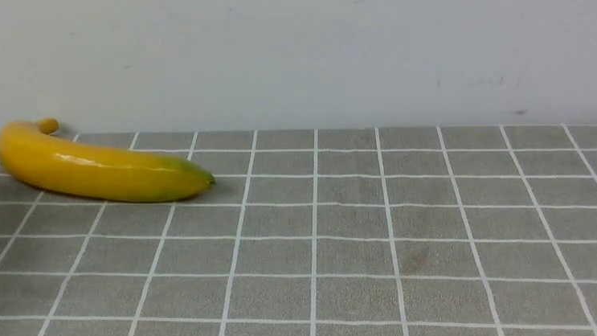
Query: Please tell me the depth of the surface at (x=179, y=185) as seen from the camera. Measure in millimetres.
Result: I'd estimate 486 millimetres.
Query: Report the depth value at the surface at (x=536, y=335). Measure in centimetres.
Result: 36.9 centimetres, roughly.
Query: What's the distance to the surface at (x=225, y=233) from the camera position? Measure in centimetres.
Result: It's 46.0 centimetres away.
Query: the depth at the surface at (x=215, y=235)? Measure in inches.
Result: Estimated at 18.1 inches.
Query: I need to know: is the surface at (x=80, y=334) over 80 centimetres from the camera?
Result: nope
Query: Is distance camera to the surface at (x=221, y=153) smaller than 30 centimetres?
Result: nope
